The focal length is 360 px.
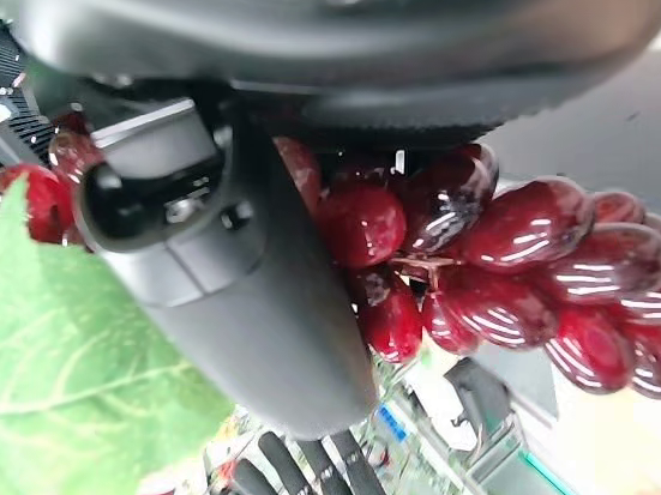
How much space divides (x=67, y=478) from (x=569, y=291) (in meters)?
0.130

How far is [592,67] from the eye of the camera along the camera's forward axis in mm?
58

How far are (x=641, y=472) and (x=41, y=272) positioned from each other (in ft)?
2.522

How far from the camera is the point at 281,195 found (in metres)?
0.065

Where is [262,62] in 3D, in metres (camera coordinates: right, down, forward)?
(-0.010, -0.027, 0.054)

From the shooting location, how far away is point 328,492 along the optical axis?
0.244 meters

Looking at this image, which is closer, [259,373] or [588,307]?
[259,373]

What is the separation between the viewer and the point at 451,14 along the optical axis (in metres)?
0.046

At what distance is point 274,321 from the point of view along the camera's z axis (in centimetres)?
6.7

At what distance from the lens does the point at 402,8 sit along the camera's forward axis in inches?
1.79

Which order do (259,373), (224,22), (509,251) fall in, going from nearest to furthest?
(224,22) < (259,373) < (509,251)

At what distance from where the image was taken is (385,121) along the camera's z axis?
76mm

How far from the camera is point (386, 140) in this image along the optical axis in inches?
3.77

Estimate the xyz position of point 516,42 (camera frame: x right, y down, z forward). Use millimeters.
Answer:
(25, -27, 50)

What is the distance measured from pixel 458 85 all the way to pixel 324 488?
0.882ft

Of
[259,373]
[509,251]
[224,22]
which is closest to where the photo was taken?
[224,22]

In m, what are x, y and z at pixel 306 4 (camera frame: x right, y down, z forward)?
(-0.003, -0.029, 0.045)

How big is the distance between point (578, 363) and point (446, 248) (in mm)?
48

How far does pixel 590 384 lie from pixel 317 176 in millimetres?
95

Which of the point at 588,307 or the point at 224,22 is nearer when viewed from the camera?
the point at 224,22

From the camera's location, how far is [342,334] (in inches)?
3.22

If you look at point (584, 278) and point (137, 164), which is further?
point (584, 278)

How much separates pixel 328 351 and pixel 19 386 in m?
0.073
